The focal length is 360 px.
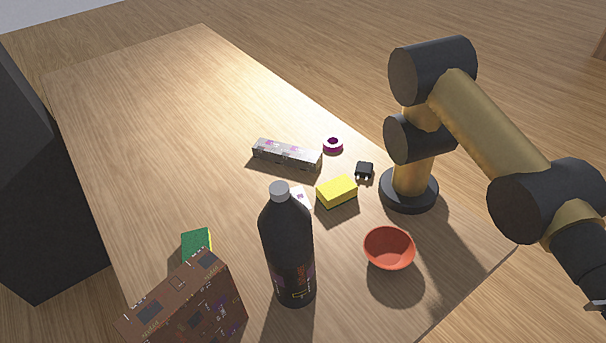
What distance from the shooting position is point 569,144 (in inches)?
78.23

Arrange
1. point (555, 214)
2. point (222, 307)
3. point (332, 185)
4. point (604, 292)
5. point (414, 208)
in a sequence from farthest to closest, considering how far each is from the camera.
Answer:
point (332, 185) → point (414, 208) → point (222, 307) → point (555, 214) → point (604, 292)

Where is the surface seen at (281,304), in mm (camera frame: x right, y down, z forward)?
(-44, 266, 716)

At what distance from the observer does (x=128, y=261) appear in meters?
0.809

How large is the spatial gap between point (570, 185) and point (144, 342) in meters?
0.632

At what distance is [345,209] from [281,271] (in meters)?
0.312

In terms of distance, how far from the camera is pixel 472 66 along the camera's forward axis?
0.622 m

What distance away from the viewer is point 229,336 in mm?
668

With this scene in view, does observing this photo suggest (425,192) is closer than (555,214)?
No

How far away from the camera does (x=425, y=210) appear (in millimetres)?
843

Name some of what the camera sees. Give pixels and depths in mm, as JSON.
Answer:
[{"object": "charger", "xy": [364, 170], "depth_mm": 934}, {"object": "sponge", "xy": [336, 191], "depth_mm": 867}, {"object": "bowl", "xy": [389, 247], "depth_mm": 787}]

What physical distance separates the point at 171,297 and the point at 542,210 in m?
0.541

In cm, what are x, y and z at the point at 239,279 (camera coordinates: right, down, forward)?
(-13.5, 23.0, 76.1)

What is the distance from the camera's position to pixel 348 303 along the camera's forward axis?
27.89 inches

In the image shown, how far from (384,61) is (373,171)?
203.7cm

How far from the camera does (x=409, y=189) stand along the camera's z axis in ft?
2.716

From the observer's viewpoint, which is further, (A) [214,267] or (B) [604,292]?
(A) [214,267]

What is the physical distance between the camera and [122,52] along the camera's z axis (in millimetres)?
1568
